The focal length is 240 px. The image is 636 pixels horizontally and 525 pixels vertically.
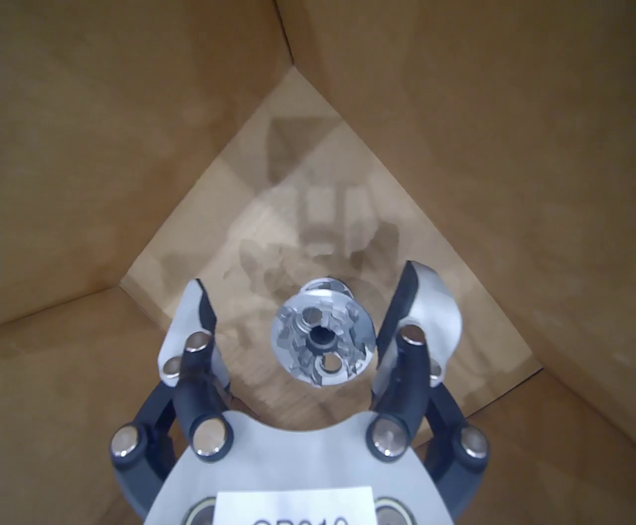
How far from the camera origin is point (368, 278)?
0.182m

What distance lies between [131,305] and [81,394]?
7.8cm

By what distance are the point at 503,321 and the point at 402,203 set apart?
4.74 inches

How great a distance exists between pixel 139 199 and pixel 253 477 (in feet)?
0.494

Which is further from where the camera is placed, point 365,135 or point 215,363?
point 365,135

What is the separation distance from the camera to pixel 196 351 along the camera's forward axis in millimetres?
79

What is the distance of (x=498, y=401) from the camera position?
190 mm

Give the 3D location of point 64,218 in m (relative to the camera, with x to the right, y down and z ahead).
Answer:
(-0.118, -0.019, 0.106)

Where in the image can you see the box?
(447, 99)

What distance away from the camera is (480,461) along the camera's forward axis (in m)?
0.064

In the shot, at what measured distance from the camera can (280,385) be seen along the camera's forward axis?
0.209 metres

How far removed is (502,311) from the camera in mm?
179

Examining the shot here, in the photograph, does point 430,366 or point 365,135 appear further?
point 365,135

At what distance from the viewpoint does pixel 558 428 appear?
0.145 meters

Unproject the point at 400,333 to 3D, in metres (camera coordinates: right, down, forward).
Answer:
(0.029, 0.026, 0.082)

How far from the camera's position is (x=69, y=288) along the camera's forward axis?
0.148m

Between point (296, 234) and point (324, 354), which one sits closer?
point (324, 354)

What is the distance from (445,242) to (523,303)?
5.9cm
